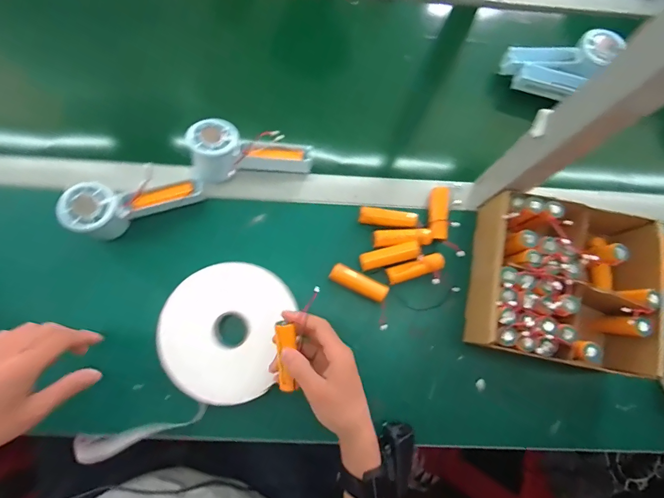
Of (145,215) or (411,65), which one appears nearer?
(145,215)

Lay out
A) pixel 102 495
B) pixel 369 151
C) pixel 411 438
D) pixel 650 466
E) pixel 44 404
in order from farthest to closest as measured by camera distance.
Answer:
pixel 369 151
pixel 650 466
pixel 102 495
pixel 411 438
pixel 44 404

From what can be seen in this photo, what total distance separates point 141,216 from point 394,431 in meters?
0.40

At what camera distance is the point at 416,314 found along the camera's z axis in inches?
18.03

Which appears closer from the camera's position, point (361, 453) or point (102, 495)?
point (361, 453)

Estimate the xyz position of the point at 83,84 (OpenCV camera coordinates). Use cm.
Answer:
(-110.3, -73.3, 160.8)

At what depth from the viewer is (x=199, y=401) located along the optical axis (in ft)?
1.39

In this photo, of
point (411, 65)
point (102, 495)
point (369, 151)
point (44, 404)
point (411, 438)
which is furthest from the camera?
point (369, 151)

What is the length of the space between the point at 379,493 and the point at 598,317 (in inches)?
13.46

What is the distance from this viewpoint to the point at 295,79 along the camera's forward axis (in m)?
1.03

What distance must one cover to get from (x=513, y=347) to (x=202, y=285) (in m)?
0.36

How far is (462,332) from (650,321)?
0.659ft

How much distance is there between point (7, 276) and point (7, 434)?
259 millimetres

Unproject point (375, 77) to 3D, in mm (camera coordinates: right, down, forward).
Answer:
(122, -483, 1020)

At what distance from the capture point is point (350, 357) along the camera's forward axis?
367mm

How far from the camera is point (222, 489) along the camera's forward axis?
0.45 meters

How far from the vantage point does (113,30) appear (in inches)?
57.17

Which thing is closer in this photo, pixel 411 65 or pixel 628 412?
pixel 628 412

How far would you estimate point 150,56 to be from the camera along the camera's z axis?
1.52m

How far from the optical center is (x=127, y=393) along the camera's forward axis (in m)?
0.43

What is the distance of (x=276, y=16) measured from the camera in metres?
0.90

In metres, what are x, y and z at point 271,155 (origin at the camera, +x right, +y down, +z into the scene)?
(-0.078, -0.120, 0.468)

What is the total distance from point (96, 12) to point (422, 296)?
1711 millimetres
